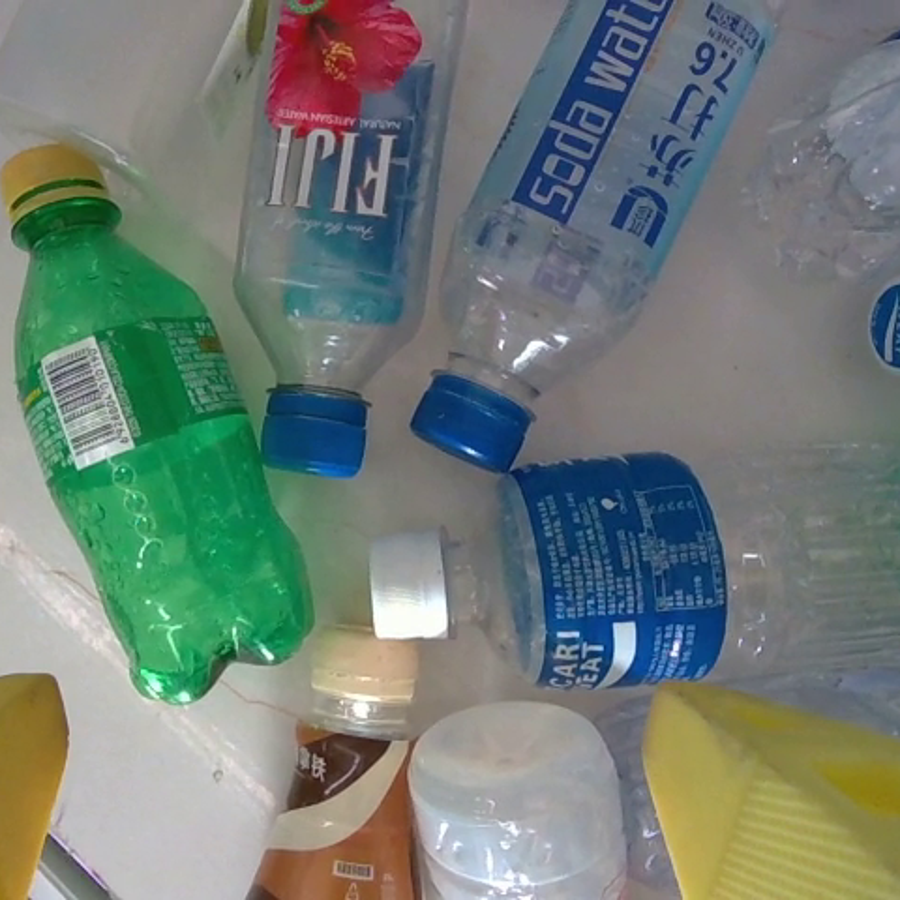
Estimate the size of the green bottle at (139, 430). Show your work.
True span ≈ 15.3 cm
Endpoints: (32, 150), (228, 660)
Span in pixels = sqrt((228 - 32)^2 + (660 - 150)^2) = 546 px
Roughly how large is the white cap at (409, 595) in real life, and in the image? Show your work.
True span ≈ 2.9 cm
Endpoints: (405, 533), (412, 638)
Span in pixels = sqrt((412 - 405)^2 + (638 - 533)^2) = 105 px
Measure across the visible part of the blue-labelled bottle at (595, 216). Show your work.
True span ≈ 5.4 cm
Endpoints: (487, 164), (667, 252)
Span in pixels = sqrt((667 - 487)^2 + (252 - 164)^2) = 200 px
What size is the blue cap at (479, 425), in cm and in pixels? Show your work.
True span ≈ 3.1 cm
Endpoints: (421, 400), (521, 443)
Span in pixels = sqrt((521 - 421)^2 + (443 - 400)^2) = 109 px
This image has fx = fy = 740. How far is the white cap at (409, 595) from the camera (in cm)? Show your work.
Distance from the camera = focal length * true span / span in pixels = 740 * 2.9 / 105 = 20.4 cm
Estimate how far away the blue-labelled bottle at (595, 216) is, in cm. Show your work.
Distance from the camera = focal length * true span / span in pixels = 740 * 5.4 / 200 = 20.0 cm
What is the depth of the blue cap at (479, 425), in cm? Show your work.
Distance from the camera = focal length * true span / span in pixels = 740 * 3.1 / 109 = 21.0 cm
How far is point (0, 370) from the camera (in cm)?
25.1
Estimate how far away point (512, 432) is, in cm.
20.8
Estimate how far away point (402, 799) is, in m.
0.207
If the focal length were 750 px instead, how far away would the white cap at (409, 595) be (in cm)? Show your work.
Distance from the camera = focal length * true span / span in pixels = 750 * 2.9 / 105 = 20.7 cm
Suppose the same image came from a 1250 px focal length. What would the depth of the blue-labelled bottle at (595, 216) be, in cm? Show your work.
Distance from the camera = focal length * true span / span in pixels = 1250 * 5.4 / 200 = 33.8 cm
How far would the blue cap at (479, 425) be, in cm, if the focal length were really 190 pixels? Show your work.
Distance from the camera = focal length * true span / span in pixels = 190 * 3.1 / 109 = 5.4 cm
